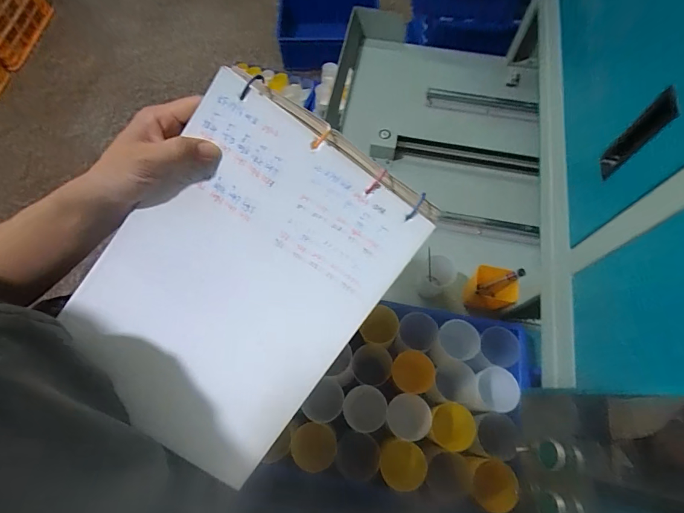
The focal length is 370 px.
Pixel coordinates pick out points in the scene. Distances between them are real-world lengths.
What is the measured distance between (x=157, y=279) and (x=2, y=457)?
0.152 meters

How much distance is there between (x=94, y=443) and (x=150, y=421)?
8.4cm

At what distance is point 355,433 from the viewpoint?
1.746ft

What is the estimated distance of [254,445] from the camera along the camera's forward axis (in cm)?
32.6

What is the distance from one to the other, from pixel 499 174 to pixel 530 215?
0.398ft

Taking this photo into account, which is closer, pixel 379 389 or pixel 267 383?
pixel 267 383

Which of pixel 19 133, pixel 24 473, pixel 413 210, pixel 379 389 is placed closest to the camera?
pixel 24 473

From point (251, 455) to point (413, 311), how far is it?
341 millimetres

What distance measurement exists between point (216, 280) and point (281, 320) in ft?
0.213

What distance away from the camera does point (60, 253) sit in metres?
0.324

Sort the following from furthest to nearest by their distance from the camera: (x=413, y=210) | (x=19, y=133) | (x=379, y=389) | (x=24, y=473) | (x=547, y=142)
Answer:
(x=19, y=133) > (x=547, y=142) > (x=379, y=389) > (x=413, y=210) > (x=24, y=473)

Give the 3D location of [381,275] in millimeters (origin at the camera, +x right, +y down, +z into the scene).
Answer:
(32, 16, 305)

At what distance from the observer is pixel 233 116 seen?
28.1 centimetres

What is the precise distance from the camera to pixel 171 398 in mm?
323

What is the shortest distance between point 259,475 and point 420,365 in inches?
10.76

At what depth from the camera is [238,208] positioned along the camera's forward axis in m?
0.296

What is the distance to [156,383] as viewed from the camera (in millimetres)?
320

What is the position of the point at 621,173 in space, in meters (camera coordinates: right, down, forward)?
(0.329, -0.098, 0.435)

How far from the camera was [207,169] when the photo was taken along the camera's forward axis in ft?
0.946

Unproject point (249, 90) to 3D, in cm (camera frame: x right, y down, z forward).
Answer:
(-7.0, -12.4, 27.6)

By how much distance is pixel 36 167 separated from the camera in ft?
4.842

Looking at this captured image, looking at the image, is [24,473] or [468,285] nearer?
[24,473]
